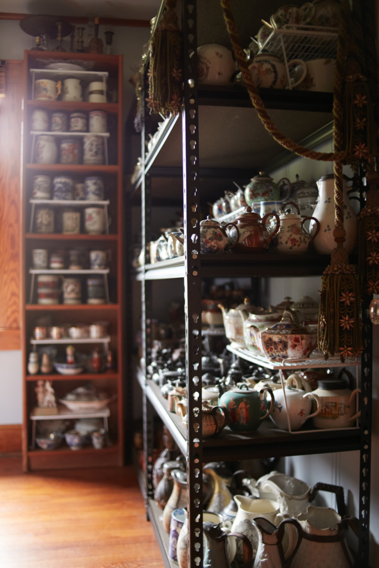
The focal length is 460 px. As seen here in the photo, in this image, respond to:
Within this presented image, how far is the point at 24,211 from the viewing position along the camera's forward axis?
8.45 ft

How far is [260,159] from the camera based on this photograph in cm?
200

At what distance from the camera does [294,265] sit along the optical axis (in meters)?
1.25

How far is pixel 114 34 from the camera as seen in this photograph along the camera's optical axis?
288 centimetres

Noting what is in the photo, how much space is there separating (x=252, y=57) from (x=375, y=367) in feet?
3.13

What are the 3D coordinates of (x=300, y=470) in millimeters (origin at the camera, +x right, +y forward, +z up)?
(454, 1885, -764)

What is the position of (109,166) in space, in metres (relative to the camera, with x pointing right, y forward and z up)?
(-0.47, 2.68, 0.69)

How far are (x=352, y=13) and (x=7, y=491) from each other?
2.52 meters

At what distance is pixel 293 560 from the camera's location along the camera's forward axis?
1323mm

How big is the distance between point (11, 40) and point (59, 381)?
6.93ft

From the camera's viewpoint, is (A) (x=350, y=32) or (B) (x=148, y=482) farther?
(B) (x=148, y=482)

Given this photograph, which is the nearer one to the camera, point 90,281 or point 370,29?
point 370,29

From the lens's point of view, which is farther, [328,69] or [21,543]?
[21,543]

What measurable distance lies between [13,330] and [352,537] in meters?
2.18

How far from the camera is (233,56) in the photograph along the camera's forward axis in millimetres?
1289

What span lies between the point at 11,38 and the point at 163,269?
2.08m

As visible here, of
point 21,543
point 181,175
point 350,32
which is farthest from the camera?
point 181,175

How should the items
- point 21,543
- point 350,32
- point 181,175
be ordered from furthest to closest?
point 181,175 > point 21,543 > point 350,32

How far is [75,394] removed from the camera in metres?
2.72

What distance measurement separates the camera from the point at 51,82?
2662mm

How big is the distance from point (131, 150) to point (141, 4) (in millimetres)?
818

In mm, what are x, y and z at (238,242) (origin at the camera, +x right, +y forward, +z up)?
(130, 1231, 110)

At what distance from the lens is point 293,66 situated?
1362 millimetres
